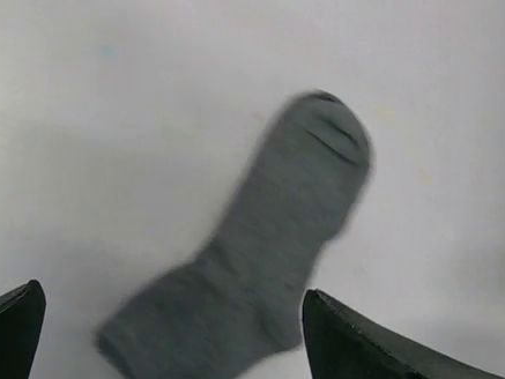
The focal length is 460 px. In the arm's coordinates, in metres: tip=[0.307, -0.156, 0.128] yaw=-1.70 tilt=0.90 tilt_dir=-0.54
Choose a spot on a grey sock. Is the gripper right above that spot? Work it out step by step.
Grey sock: pixel (221, 312)
Going straight down, the gripper lands at: (82, 258)
Gap right in the picture ≈ 0.088 m
Gap up in the picture ≈ -0.038 m
Picture right, in the arm's axes = (cos(yaw), sin(yaw)) = (cos(-1.70), sin(-1.70)) = (-0.129, -0.992)
Picture up, in the arm's axes = (-sin(yaw), cos(yaw)) = (0.992, -0.129)
Move = gap right × picture right + gap up × picture up = 0.088 × (-0.129, -0.992) + (-0.038) × (0.992, -0.129) = (-0.049, -0.082) m
Goal = tip + move = (0.307, -0.156) + (-0.049, -0.082) = (0.258, -0.238) m
Distance to move = √((-0.049)² + (-0.082)²) = 0.096 m
Lined up (within 0.02 m)? 0.096 ≥ 0.02, so no
